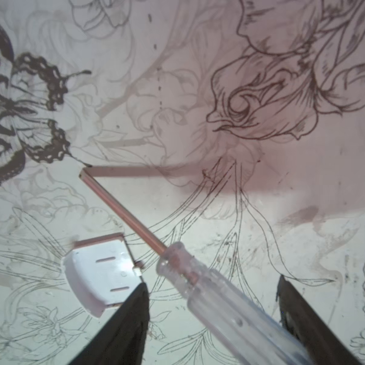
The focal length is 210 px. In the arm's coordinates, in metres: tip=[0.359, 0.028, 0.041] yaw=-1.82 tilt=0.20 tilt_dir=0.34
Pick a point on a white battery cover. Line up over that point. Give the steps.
White battery cover: pixel (103, 271)
Where the gripper would land: (216, 248)
Error right in the image ≈ -0.075 m
Error up in the image ≈ -0.020 m
Image right, in the arm's axes = (cos(yaw), sin(yaw)) = (cos(-1.82), sin(-1.82)) = (-0.247, -0.969)
Image up, in the arm's axes = (-sin(yaw), cos(yaw)) = (0.969, -0.247)
Move = error right × image right + error up × image up = -0.075 × (-0.247, -0.969) + (-0.020) × (0.969, -0.247) = (-0.001, 0.078) m
Goal = tip + move = (0.359, 0.028) + (-0.001, 0.078) = (0.358, 0.106) m
Length of the move = √((-0.001)² + 0.078²) = 0.078 m
Lined up to begin with (within 0.02 m)? 0.078 ≥ 0.02, so no
